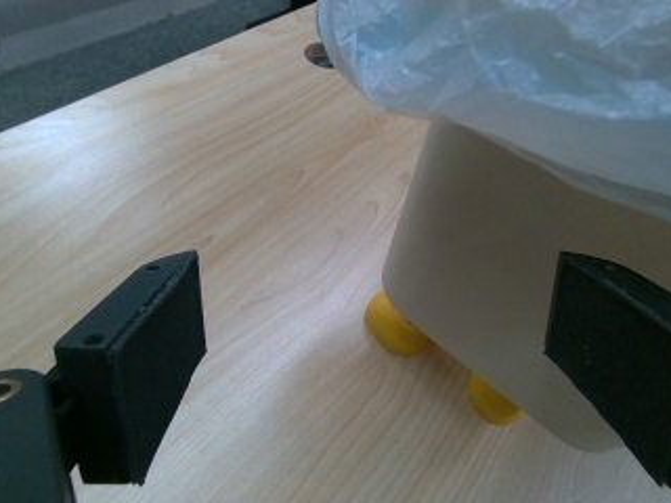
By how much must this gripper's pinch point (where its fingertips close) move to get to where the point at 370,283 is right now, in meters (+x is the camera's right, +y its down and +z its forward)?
(0.015, 0.015, 0.209)

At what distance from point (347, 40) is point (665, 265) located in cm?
9.1

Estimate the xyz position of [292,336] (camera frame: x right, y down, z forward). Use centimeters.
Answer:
(-2.7, 5.4, 29.1)

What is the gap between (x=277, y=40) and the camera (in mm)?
486

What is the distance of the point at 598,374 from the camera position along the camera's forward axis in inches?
3.28

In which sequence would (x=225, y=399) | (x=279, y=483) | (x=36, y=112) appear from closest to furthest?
1. (x=279, y=483)
2. (x=225, y=399)
3. (x=36, y=112)

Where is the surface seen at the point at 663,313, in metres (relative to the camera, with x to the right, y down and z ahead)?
(0.052, 0.010, 0.071)

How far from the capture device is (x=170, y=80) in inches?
16.60

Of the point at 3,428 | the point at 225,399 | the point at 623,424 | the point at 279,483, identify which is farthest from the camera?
the point at 225,399

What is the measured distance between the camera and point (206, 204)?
342 mm

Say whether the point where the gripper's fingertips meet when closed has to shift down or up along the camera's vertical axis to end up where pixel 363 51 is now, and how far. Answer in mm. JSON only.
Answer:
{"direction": "up", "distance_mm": 50}

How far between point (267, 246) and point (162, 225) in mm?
76

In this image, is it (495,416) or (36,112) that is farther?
(36,112)

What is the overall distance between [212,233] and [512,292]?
223mm

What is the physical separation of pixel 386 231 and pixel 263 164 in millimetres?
116

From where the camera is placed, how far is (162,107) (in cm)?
39.8

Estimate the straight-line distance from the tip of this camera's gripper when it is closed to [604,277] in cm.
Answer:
5.0

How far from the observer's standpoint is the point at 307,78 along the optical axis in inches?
17.90

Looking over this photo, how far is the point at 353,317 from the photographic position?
12.01 inches

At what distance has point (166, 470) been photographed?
23.6 centimetres

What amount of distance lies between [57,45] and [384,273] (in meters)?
1.682

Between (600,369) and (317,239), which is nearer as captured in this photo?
(600,369)

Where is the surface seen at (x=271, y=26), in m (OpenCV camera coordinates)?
(-0.071, -0.250, 0.503)

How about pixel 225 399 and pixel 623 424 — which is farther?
pixel 225 399

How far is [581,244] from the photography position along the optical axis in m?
0.133

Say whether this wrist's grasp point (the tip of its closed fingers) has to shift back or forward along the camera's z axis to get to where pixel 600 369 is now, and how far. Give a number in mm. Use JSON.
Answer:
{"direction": "back", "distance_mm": 31}

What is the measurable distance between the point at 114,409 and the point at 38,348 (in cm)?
24.3
